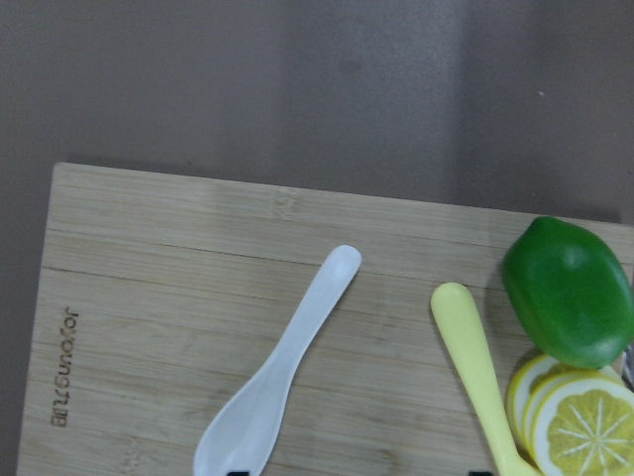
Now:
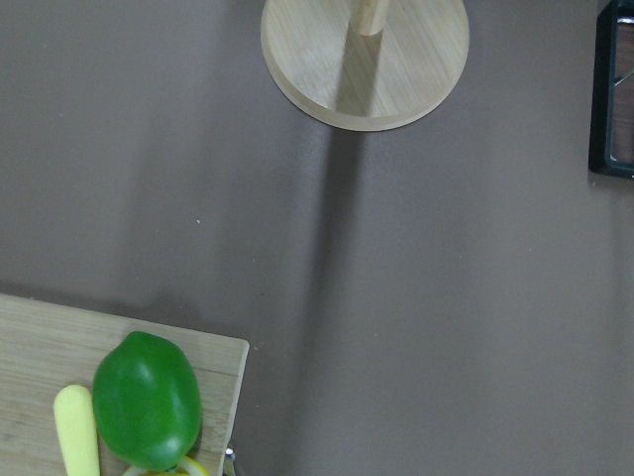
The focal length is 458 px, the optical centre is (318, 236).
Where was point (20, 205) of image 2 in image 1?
[331, 95]
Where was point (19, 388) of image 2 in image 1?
[383, 289]
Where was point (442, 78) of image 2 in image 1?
out of view
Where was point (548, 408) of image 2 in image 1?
out of view
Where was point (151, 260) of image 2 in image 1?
[491, 143]
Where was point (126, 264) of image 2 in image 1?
[463, 150]
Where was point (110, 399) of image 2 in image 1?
[551, 288]
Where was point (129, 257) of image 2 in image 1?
[465, 142]
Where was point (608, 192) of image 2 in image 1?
out of view
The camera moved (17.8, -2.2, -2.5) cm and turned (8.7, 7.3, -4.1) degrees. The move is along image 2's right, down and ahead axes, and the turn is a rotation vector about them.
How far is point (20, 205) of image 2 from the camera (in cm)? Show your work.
Same point in image 1: (331, 95)
Lens distortion: small
Without the rotation = (331, 95) rotated by (-8.7, -7.3, 4.1) degrees = (280, 167)
Shift in x = 280 − 20 = 260 px
Pixels from centre = 280 − 318 = -38 px
Depth = (focal length × move right − pixels from centre × move ahead) / shift = (458 × 17.8 − (-38) × (-2.5)) / 260 = (8152.4 − 95) / 260 = 8057.4 / 260 = 31.0 cm
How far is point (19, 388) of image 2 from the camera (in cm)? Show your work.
Same point in image 1: (383, 289)
Lens distortion: small
Without the rotation = (383, 289) rotated by (-8.7, -7.3, 4.1) degrees = (319, 363)
Shift in x = 319 − 19 = 300 px
Pixels from centre = 319 − 318 = 1 px
Depth = (focal length × move right − pixels from centre × move ahead) / shift = (458 × 17.8 − 1 × (-2.5)) / 300 = (8152.4 − (-2.5)) / 300 = 8154.9 / 300 = 27.2 cm
